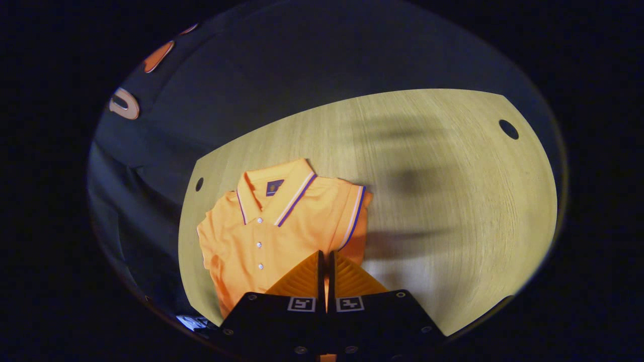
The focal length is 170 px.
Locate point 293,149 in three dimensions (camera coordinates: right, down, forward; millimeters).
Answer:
(-58, -80, 301)

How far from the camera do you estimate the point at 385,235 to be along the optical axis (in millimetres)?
176

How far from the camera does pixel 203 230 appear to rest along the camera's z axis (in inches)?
12.24

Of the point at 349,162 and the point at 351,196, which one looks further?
the point at 349,162

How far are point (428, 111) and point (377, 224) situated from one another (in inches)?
9.51

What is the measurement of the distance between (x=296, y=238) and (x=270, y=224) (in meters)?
0.051

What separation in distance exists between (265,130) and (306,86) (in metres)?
0.170

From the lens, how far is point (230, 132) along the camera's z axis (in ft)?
1.289

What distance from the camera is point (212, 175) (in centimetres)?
40.6

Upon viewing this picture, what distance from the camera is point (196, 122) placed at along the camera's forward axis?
0.317 meters

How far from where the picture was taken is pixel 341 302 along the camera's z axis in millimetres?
63

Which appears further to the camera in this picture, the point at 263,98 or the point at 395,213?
the point at 263,98

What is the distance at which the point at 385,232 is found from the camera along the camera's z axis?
17.7 centimetres

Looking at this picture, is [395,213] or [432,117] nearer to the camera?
[395,213]

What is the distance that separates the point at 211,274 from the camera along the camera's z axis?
228 millimetres

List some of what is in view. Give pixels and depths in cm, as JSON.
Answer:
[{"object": "orange polo shirt", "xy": [261, 226], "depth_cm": 24.4}, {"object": "pale yellow wooden table", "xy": [453, 200], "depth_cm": 15.4}]

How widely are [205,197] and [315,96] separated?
421 mm

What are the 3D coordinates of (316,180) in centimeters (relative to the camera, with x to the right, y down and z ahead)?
(-1.0, -0.8, 24.7)
